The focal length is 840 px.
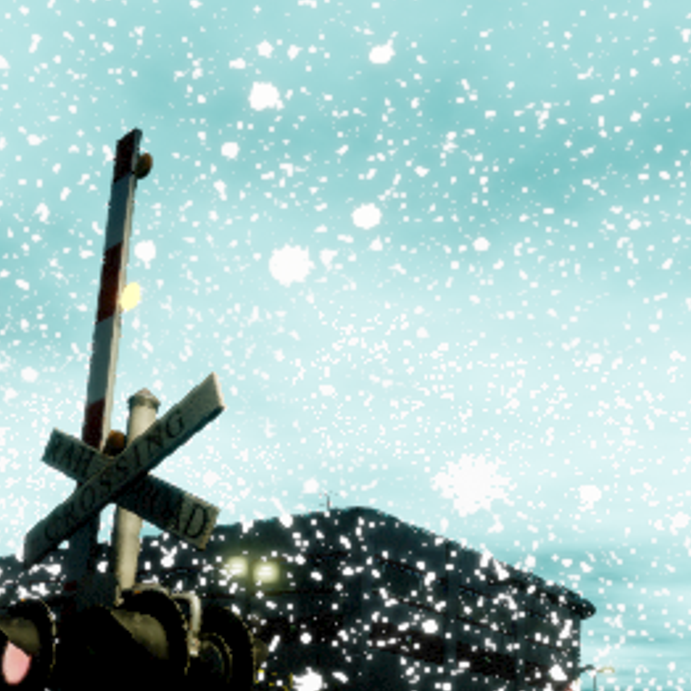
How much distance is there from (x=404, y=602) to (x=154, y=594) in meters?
41.9

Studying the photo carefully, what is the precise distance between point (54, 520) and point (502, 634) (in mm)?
50197

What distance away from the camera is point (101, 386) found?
18.8 feet

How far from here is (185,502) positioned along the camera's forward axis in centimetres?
455

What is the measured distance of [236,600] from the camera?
4581cm

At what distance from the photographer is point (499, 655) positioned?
50.4 metres

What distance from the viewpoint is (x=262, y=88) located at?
13.4 ft

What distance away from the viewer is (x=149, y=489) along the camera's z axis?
4.80 m

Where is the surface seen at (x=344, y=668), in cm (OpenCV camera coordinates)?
(-12, 1601, 3967)

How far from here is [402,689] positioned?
42017 mm

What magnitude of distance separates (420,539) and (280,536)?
25.3 feet

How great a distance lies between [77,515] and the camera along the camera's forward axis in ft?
16.7

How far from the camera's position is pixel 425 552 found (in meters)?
46.6

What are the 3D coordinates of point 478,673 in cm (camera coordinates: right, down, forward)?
(759, 1936, 4807)

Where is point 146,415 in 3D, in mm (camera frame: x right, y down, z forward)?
(-1290, 477, 5271)
